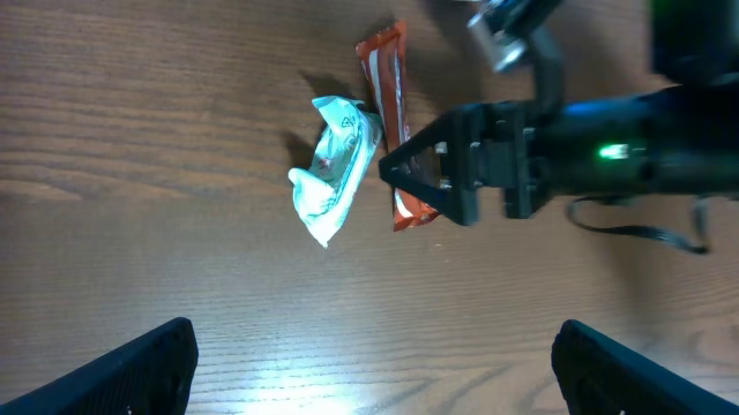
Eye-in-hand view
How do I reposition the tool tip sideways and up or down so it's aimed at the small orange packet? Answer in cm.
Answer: Move 0.8 centimeters to the right and 5.2 centimeters up.
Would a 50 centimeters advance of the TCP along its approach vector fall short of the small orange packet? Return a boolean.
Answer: false
